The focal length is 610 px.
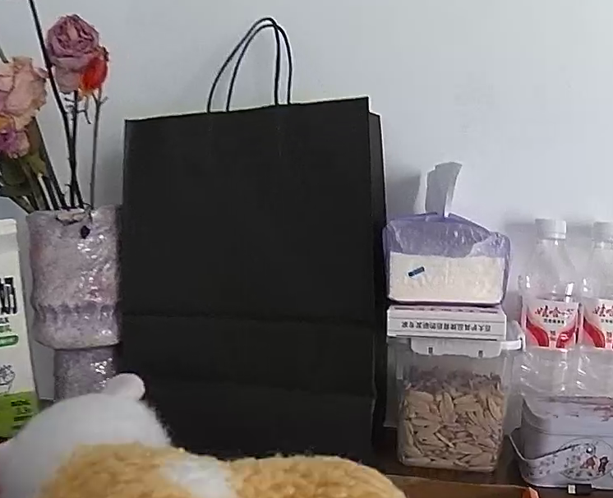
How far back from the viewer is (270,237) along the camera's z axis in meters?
0.559

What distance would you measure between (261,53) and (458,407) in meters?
0.417

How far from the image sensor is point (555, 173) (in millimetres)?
599

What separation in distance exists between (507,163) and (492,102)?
0.065 metres

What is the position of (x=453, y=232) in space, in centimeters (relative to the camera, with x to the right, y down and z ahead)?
(12.1, -1.6, 49.6)

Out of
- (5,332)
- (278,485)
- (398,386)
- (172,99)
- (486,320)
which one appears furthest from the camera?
(172,99)

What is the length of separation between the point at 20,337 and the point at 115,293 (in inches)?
4.39

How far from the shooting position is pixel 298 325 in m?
0.551

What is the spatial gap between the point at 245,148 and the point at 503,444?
36.8 centimetres

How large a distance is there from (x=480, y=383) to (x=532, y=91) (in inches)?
12.14

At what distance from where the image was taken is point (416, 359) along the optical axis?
521mm

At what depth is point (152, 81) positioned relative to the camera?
694mm

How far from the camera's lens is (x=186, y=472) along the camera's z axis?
0.357ft

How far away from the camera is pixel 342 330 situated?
0.538 m

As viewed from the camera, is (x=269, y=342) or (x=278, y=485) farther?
(x=269, y=342)

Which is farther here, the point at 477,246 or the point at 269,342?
the point at 269,342

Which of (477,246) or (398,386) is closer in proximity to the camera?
(477,246)

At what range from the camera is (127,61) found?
69.9 cm

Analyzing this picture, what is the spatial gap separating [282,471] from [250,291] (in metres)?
0.447

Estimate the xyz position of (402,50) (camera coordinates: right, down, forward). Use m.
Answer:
(0.105, -0.215, 0.628)

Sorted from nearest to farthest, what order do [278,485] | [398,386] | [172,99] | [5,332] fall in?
[278,485] < [398,386] < [5,332] < [172,99]

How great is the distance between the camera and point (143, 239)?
593mm

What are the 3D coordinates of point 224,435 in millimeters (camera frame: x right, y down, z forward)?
(-79, 182, 575)
